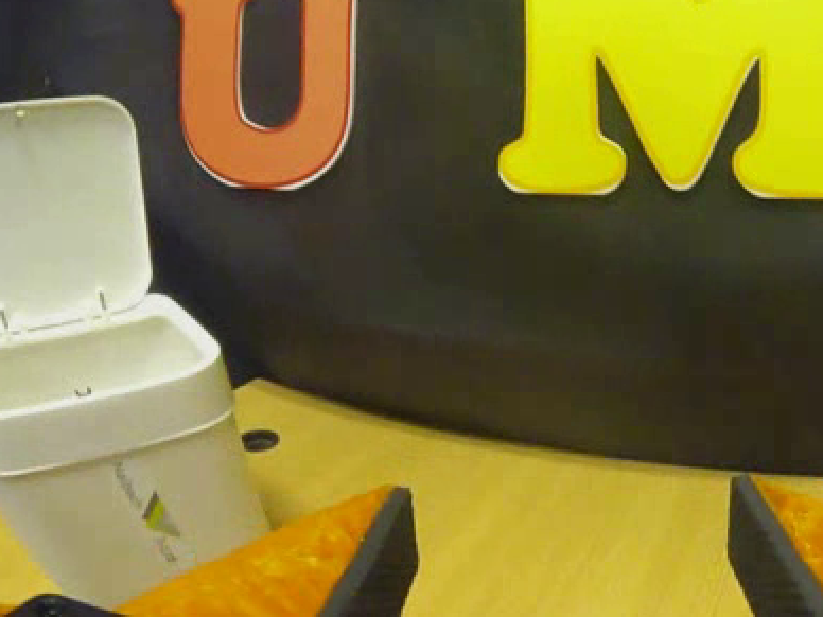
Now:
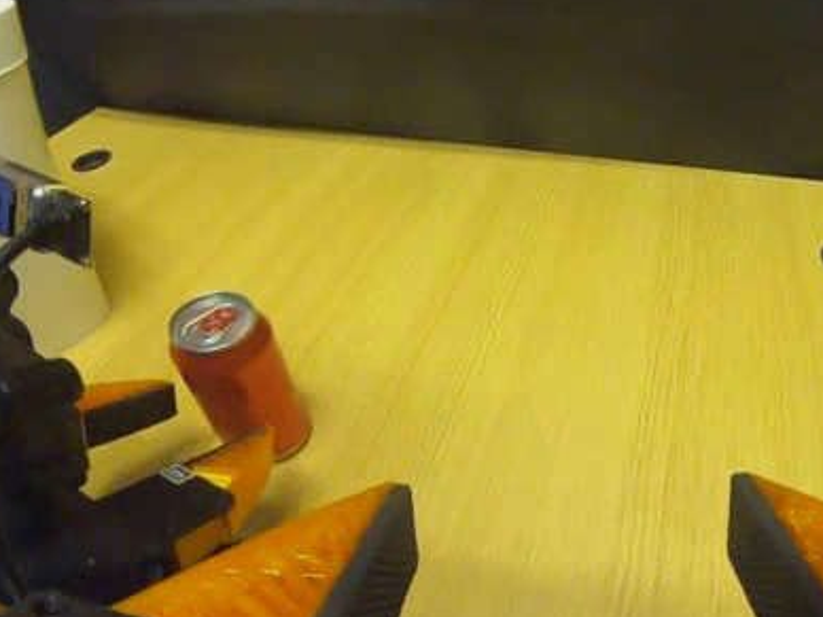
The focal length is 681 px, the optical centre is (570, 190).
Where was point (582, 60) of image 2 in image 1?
[783, 394]
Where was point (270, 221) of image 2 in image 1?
[462, 539]
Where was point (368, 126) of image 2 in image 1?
[557, 442]
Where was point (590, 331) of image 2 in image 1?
out of view
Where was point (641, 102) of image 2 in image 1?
out of view
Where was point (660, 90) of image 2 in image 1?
out of view
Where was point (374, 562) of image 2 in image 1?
on the gripper
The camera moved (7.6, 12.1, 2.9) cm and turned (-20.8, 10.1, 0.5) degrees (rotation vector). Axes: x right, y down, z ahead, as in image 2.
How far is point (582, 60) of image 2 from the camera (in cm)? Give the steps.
Same point in image 1: (783, 394)
Lens distortion: too large to triangulate
Depth by eye ≈ 60.9 cm
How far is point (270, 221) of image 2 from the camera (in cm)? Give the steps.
Same point in image 1: (462, 539)
Lens distortion: too large to triangulate
Depth by eye ≈ 58.9 cm
